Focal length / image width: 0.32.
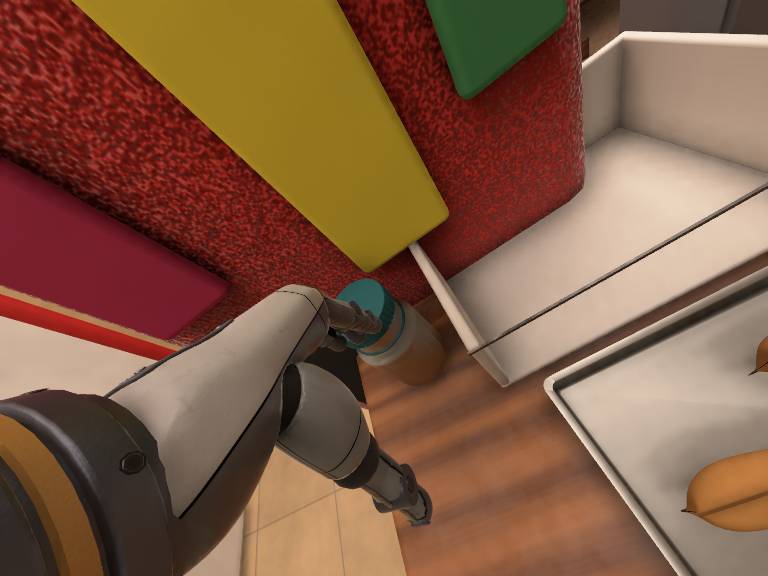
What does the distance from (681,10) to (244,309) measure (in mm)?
643

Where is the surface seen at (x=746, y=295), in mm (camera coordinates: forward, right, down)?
(250, 331, 7)

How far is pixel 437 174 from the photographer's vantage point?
0.312 meters

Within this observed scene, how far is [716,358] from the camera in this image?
0.795 ft

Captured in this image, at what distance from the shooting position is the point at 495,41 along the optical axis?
0.220 metres

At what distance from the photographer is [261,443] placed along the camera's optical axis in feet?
0.237

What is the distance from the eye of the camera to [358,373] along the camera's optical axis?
20.30 inches

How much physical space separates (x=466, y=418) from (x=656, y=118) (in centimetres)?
45.3

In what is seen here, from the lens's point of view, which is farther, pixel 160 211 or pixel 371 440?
pixel 160 211

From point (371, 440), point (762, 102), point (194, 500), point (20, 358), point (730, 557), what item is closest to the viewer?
point (194, 500)

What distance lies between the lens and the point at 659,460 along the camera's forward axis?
0.756 feet

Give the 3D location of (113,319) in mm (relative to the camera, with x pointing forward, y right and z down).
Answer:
(298, -295, 34)

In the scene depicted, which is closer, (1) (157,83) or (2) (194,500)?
(2) (194,500)

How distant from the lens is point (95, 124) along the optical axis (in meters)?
0.209

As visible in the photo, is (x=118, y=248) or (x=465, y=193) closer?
(x=118, y=248)

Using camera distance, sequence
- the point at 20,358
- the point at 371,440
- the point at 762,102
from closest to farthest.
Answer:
the point at 371,440, the point at 762,102, the point at 20,358

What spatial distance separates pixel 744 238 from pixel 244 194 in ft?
1.629

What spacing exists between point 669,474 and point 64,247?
544 millimetres

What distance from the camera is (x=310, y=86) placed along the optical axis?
0.208m

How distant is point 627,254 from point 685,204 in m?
0.083

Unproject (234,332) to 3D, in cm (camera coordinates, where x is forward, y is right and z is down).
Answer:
(9.2, -5.0, 1.5)

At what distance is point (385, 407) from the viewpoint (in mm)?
396

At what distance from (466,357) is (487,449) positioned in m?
0.108
